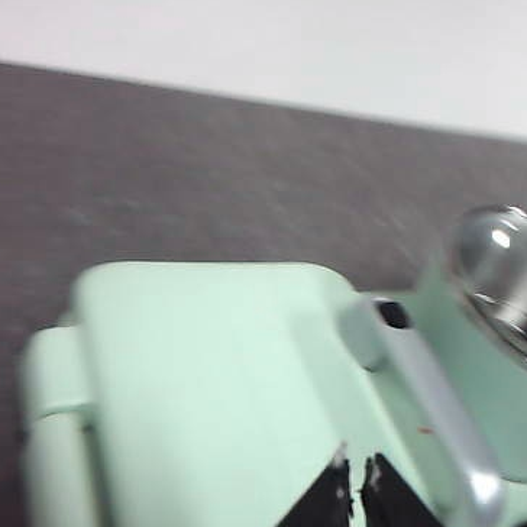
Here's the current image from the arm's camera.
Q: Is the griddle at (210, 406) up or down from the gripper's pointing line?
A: Down
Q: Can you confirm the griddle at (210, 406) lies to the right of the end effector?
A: No
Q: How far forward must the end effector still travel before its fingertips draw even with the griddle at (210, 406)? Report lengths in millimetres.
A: 170mm
